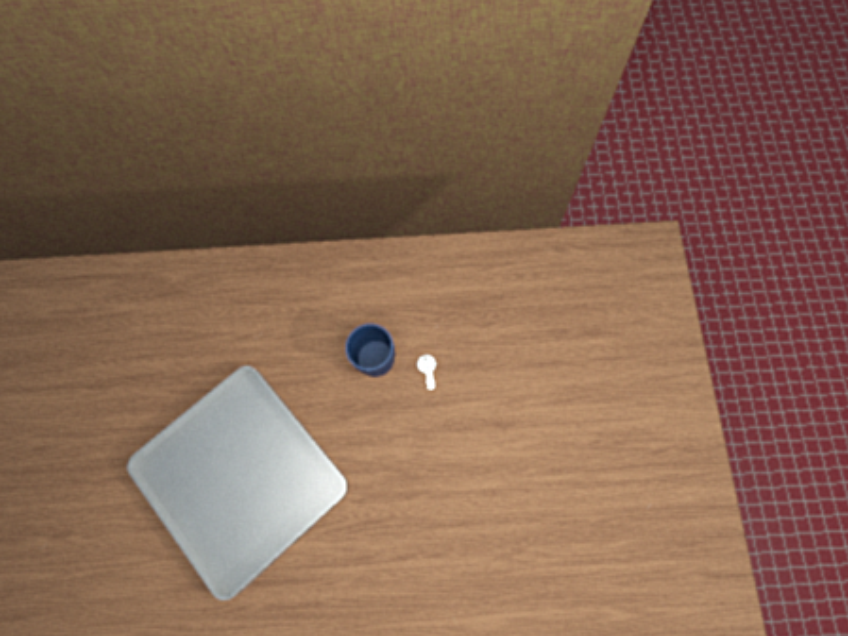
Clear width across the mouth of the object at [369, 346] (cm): 4.9
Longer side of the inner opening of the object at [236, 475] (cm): 18.8
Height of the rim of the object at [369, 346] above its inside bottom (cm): 6.0
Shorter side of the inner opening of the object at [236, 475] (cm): 16.9
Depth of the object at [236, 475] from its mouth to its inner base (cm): 2.1
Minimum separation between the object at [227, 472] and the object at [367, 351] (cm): 8.9
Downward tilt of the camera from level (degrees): 73
